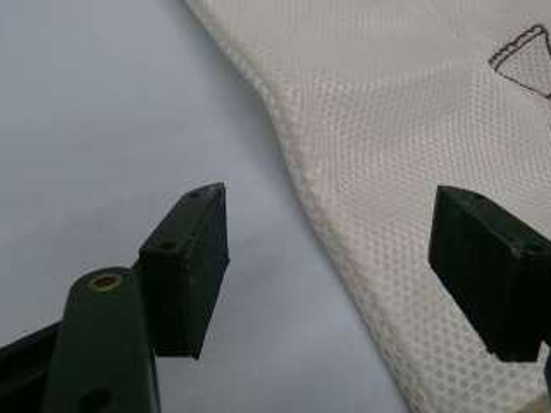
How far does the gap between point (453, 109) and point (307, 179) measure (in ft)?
0.346

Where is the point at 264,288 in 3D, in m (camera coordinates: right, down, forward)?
(-0.004, 0.033, 0.151)

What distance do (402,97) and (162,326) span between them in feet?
0.572

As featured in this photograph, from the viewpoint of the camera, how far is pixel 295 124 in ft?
0.568

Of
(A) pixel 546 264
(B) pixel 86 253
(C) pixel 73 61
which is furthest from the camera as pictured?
(C) pixel 73 61

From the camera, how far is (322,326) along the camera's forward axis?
148 mm

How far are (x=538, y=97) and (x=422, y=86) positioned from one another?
0.278 feet

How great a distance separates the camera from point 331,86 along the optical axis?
0.617 ft

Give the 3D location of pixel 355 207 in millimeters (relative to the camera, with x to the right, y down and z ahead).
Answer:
(37, 0, 172)

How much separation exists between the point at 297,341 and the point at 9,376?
0.098 metres

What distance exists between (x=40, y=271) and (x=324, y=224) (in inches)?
4.41

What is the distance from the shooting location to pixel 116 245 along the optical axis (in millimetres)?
147

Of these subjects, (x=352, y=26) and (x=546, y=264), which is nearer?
(x=546, y=264)

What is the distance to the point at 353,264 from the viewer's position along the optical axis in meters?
0.160

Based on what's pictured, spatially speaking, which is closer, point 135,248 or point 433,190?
point 135,248

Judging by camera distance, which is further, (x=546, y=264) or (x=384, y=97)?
(x=384, y=97)

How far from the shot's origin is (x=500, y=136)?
0.209 meters

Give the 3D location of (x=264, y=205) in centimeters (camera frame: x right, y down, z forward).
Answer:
(-0.5, 0.0, 16.7)

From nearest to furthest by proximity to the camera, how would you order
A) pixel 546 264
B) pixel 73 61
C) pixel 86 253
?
pixel 546 264 → pixel 86 253 → pixel 73 61

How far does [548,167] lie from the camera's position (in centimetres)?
20.8

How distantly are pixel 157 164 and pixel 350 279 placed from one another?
9.8cm

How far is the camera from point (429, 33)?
0.233 m

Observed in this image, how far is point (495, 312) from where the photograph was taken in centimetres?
7.7
